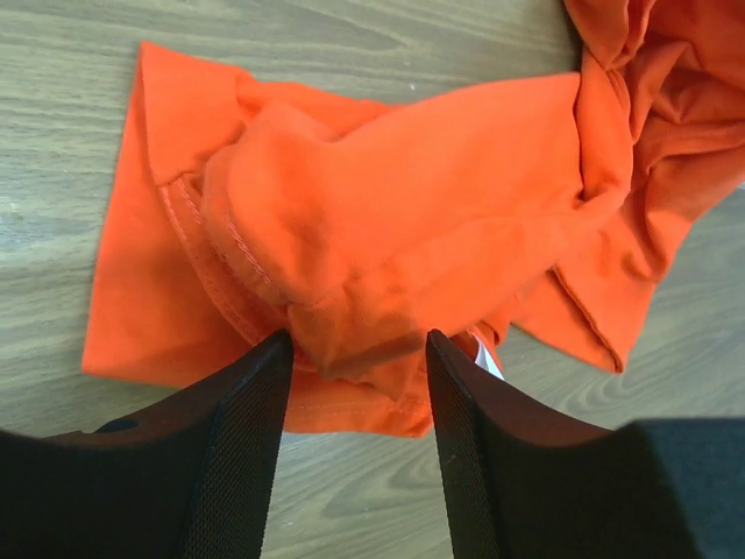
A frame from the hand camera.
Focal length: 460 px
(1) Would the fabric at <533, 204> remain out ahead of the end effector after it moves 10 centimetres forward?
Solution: No.
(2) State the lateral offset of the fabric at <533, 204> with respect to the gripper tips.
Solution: Right: 7.5 centimetres.
